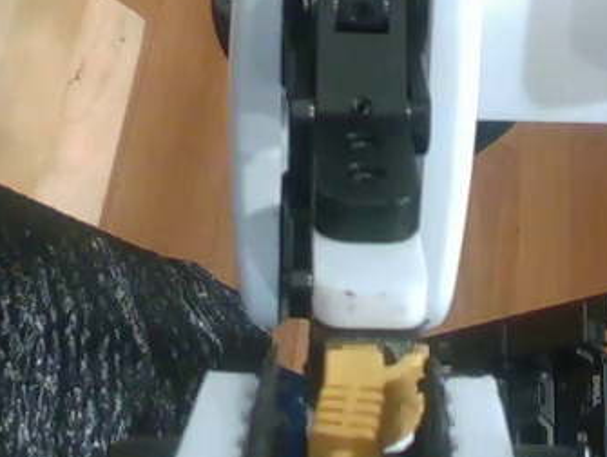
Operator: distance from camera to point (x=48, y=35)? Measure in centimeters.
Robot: ~69.1 cm
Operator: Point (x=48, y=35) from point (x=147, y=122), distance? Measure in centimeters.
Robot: ~113.4 cm
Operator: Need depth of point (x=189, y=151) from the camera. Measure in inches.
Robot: ~73.6 in
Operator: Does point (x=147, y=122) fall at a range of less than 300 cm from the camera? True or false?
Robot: true
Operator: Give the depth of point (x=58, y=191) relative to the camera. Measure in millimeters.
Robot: ~667 mm
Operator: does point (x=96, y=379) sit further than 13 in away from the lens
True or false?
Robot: true
